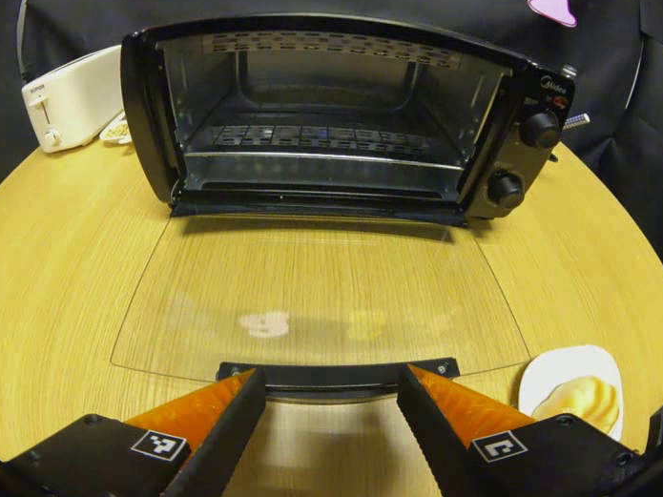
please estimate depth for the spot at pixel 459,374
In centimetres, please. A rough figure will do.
I'd estimate 16 centimetres.
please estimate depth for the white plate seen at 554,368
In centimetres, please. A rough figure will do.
I'd estimate 17 centimetres.
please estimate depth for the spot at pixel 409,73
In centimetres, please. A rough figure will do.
I'd estimate 34 centimetres.
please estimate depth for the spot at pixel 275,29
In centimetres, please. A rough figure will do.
I'd estimate 13 centimetres.
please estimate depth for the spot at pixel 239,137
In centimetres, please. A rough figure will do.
I'd estimate 25 centimetres.
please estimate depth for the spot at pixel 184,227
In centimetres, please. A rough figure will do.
I'd estimate 25 centimetres.
